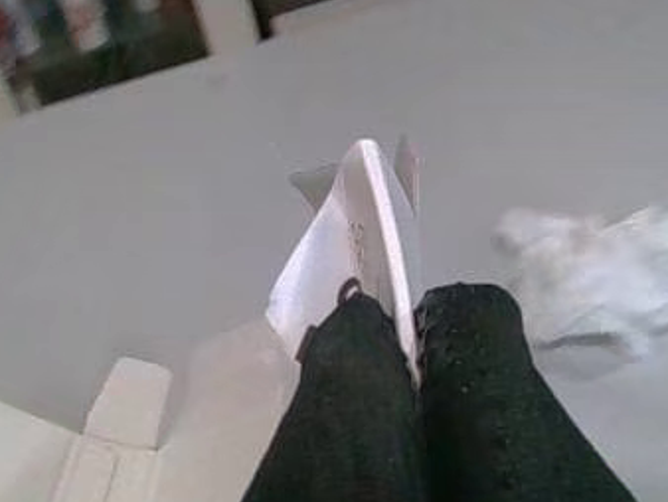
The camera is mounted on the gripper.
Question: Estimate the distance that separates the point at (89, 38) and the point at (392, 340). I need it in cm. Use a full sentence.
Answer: A string stretched from the point at (89, 38) to the point at (392, 340) would measure 100.3 centimeters.

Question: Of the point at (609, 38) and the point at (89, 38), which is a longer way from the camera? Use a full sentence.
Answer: As for the point at (609, 38) and the point at (89, 38), the farther away is the point at (89, 38).

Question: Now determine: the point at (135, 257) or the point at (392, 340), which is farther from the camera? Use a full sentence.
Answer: Comparing how far the point at (135, 257) and the point at (392, 340) are from the camera, the farther is the point at (135, 257).

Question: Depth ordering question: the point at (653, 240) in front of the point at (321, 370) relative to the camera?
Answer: no

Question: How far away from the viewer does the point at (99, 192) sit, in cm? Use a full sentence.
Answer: In this image, the depth of the point at (99, 192) is roughly 42.7 centimeters.

